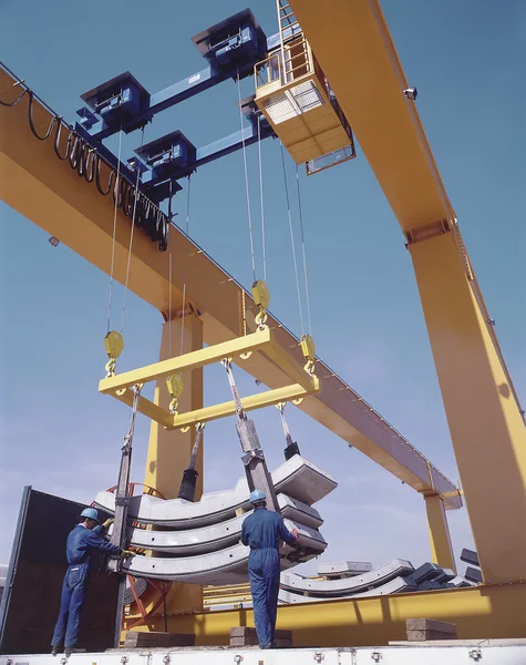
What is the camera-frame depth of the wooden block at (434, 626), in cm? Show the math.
Edges: (405, 624), (456, 627)
Actual size parallel to the image plane ≈ 33.1 cm
Apparent size = √((456 − 405)² + (627 − 624)²) = 51 px
Focal length ≈ 560 px
Depth = focal length × actual size / apparent size = 560 × 33.1 / 51 = 363.5 cm
